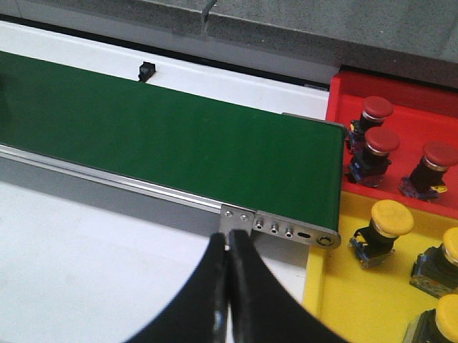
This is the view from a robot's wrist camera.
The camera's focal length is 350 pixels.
[INFO] depth to the yellow tray at 368,305 (centimeters): 34.4
[INFO] depth of the yellow button at 391,216 (centimeters): 32.4
[INFO] grip width for the yellow button at 391,216 (centimeters): 3.6
[INFO] camera-to-red tray at 425,116 distance (centimeters): 55.1
[INFO] distance camera to the yellow-capped button at 451,236 (centimeters): 31.5
